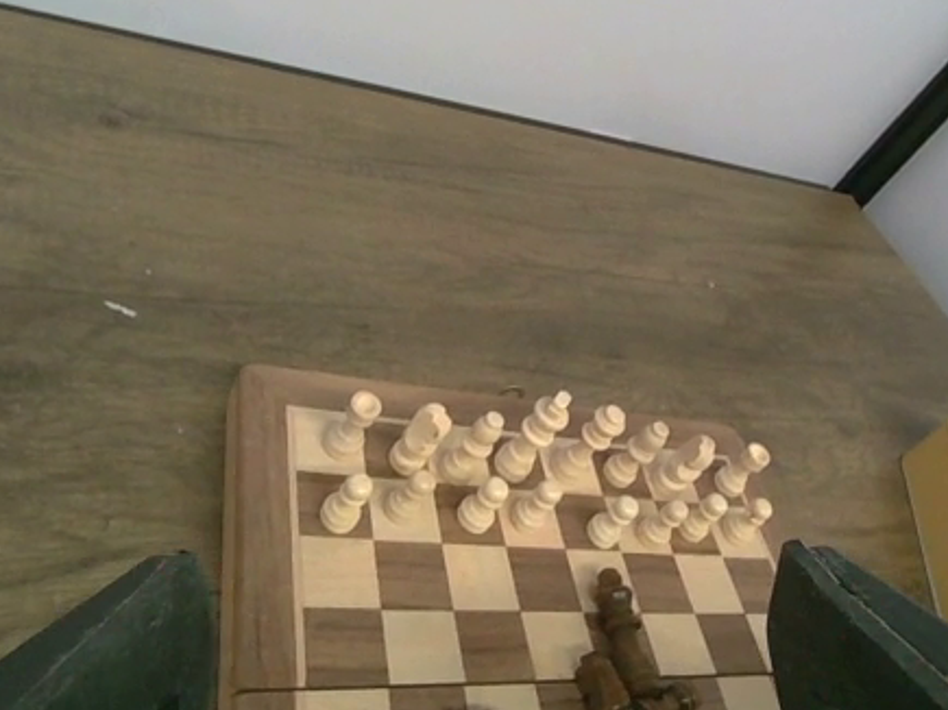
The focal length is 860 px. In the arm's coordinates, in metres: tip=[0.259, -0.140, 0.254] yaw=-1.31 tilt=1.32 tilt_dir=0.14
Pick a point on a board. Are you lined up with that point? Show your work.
Board: at (419, 619)
Where the gripper would land if lowered vertically: below the picture
Gap right in the picture ≈ 0.069 m
Gap up in the picture ≈ 0.117 m
Picture right, in the arm's axes = (cos(yaw), sin(yaw)) = (cos(-1.31), sin(-1.31)) = (0.258, -0.966)
Picture up, in the arm's axes = (-sin(yaw), cos(yaw)) = (0.966, 0.258)
Move = gap right × picture right + gap up × picture up = 0.069 × (0.258, -0.966) + 0.117 × (0.966, 0.258) = (0.131, -0.036) m
Goal = tip + move = (0.259, -0.140) + (0.131, -0.036) = (0.390, -0.176) m
Distance to move = √(0.131² + (-0.036)²) = 0.136 m
Lined up (within 0.02 m)? 0.136 ≥ 0.02, so no
